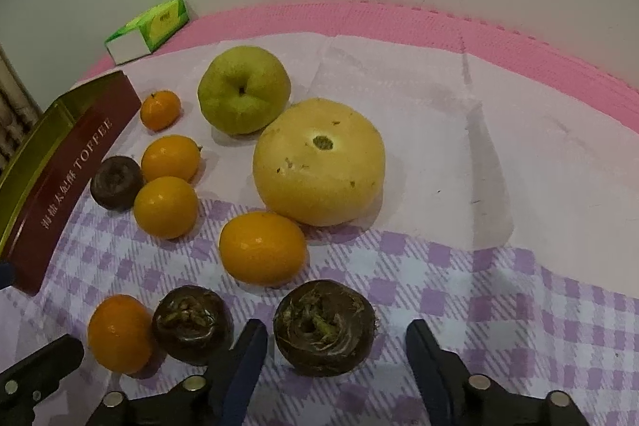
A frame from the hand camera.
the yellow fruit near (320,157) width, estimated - 6.1 centimeters
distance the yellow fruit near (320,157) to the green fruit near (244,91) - 9.3 centimeters
